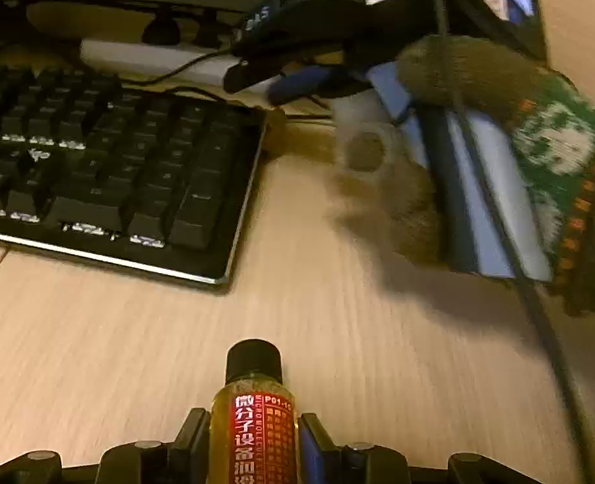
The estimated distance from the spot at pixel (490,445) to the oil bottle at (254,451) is 12.0 cm.
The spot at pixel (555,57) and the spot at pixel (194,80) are 36.6 cm apart.
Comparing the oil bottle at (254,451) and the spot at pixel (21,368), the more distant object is the spot at pixel (21,368).
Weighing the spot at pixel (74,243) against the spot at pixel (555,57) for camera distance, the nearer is the spot at pixel (74,243).
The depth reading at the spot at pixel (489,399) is 20.4 cm.
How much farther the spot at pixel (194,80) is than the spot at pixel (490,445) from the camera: 22.6 cm.
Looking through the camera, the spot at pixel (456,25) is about 17.8 cm away.
